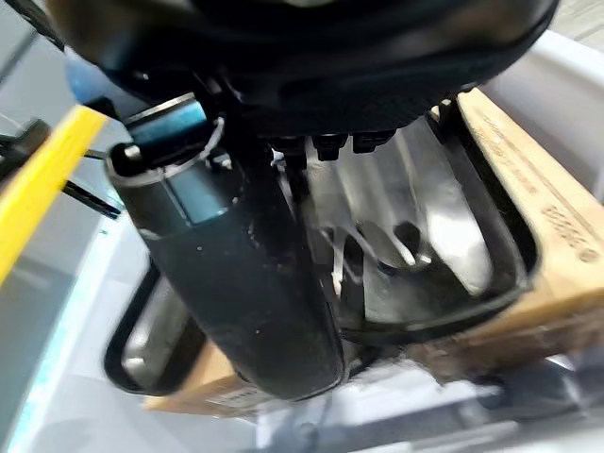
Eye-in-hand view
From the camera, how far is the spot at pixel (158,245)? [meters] 0.061 m or so.
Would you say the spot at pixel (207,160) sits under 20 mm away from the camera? Nope
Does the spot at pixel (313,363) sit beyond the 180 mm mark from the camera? Nope
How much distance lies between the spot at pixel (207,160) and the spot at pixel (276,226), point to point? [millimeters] Best guess: 22 mm.
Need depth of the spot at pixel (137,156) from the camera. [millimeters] I'd estimate 55 mm.
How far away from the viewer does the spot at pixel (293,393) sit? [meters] 0.096 m or so.
